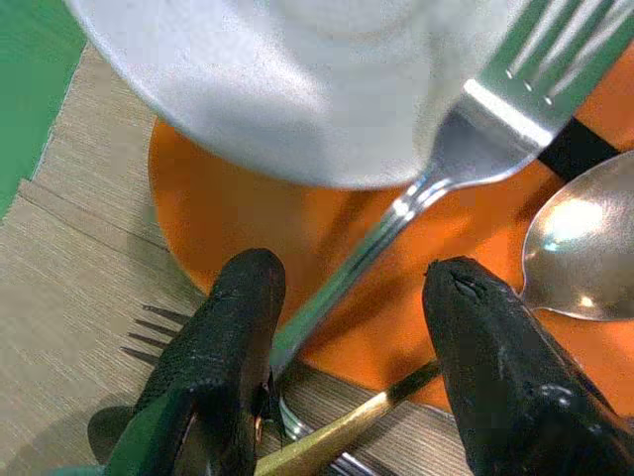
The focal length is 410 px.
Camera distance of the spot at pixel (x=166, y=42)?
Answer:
about 13 centimetres
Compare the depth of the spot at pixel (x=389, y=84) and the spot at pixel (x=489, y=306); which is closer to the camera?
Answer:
the spot at pixel (x=489, y=306)
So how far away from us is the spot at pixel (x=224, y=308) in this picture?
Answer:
about 7 centimetres
